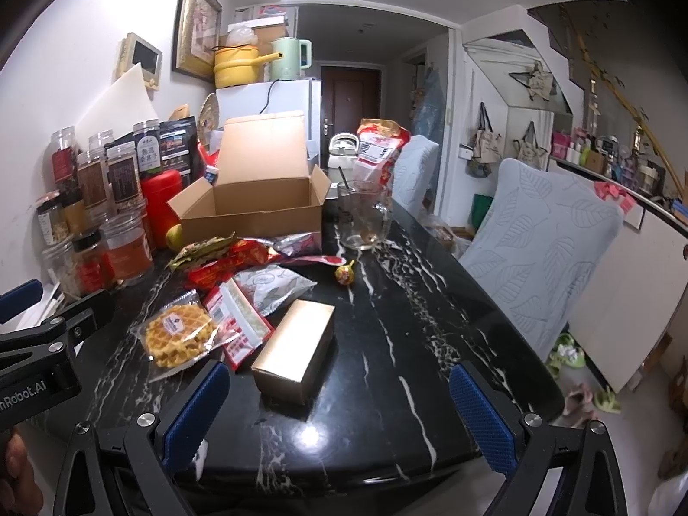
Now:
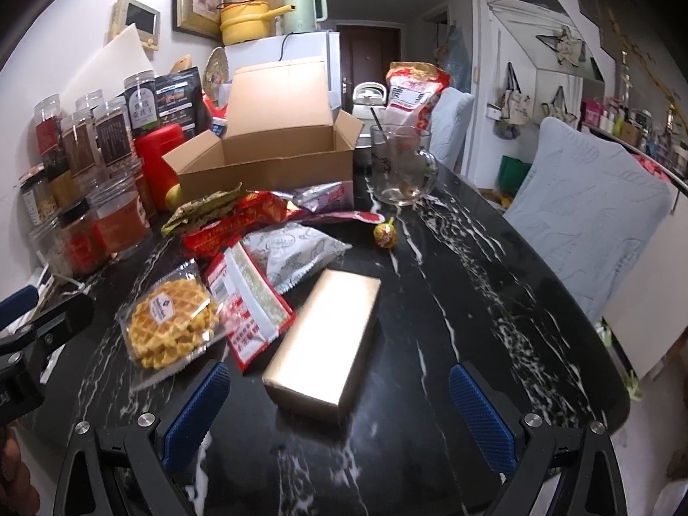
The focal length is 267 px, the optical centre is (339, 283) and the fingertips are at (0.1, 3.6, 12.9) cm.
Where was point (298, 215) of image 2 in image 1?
[277, 259]
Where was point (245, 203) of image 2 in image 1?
[236, 248]
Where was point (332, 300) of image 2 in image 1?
[301, 320]
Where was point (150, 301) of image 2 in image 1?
[163, 319]
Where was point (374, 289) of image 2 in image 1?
[331, 312]
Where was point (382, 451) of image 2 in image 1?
[334, 423]
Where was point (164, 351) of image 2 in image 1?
[176, 355]
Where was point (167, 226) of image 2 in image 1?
[174, 262]
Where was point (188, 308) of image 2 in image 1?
[195, 325]
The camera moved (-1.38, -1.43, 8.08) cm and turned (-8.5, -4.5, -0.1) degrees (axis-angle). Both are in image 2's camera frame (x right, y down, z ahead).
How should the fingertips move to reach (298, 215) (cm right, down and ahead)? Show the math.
Match in image 1: (277, 259)
Lens distortion: small
With the camera's turn undone = (277, 259) rotated by (8.5, 4.5, 0.1) degrees = (298, 219)
Shift in y = 219 - 215 = 4 px, too small to triangulate
Depth by eye ≈ 29.3 cm
Right of the camera ≈ -4.7 cm
Down from the camera ≈ -7.6 cm
Offset = (right, down, depth) - fingertips = (-4.7, -7.6, 29.3) - (0.1, 3.6, 12.9) = (-4.8, -11.2, 16.4) cm
Is that point where the fingertips would close? no
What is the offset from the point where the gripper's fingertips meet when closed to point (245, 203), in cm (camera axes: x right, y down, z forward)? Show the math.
Match in image 1: (236, 248)
Lens distortion: small
With the camera's turn undone = (236, 248) rotated by (8.5, 4.5, 0.1) degrees = (257, 208)
Shift in x = 257 - 245 = 12 px
Pixels from centre = 257 - 339 = -82 px
Depth = (focal length * move right - pixels from centre * move ahead) / shift = (267 * (-1.38) - (-82) * 8.08) / 12 = (-368.46 - (-662.56)) / 12 = 294.1 / 12 = 24.5 cm
Right of the camera ≈ -9.4 cm
Down from the camera ≈ -7.9 cm
Offset = (right, down, depth) - fingertips = (-9.4, -7.9, 24.5) - (0.1, 3.6, 12.9) = (-9.5, -11.5, 11.6) cm
Is that point where the fingertips would close? no
